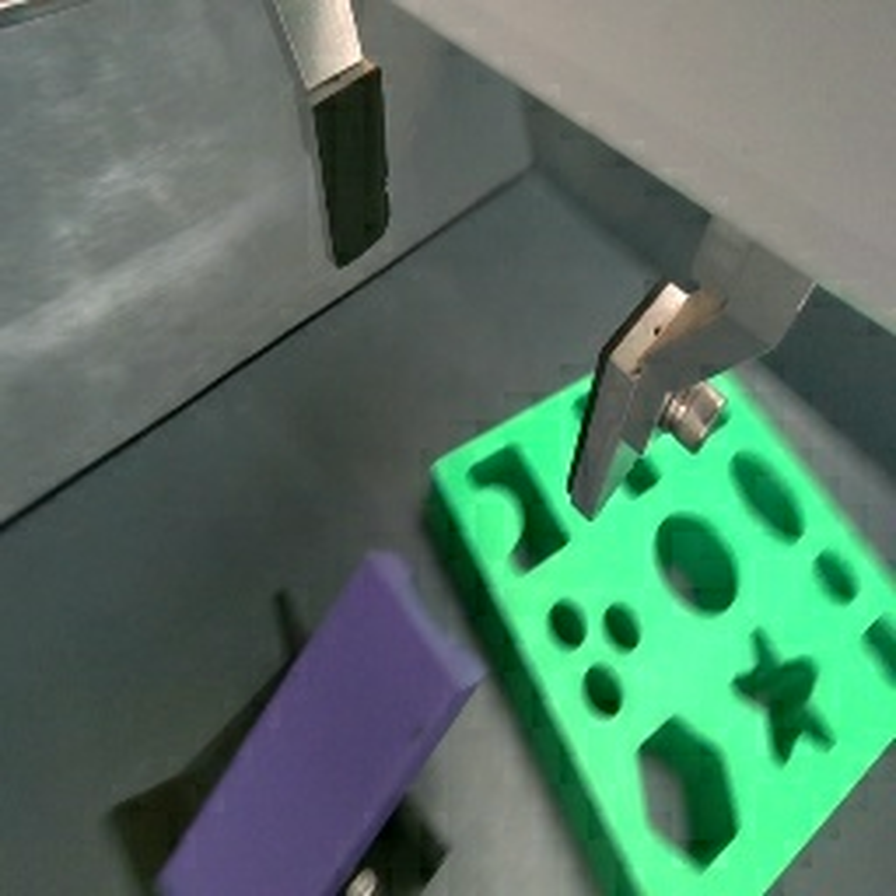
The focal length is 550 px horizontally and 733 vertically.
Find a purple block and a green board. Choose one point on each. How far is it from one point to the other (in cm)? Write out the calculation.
Purple block: pixel (376, 691), depth: about 21.8 cm
Green board: pixel (722, 631), depth: about 31.1 cm
Difference across the image: about 18.8 cm
Depth difference = 31.1 - 21.8 = 9.3 cm
Total distance = sqrt(difference across the image^2 + depth difference^2) = sqrt(18.8^2 + 9.3^2) = 21.0 cm
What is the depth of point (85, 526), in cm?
35.0
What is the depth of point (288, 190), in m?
0.431
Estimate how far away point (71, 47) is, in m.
0.354
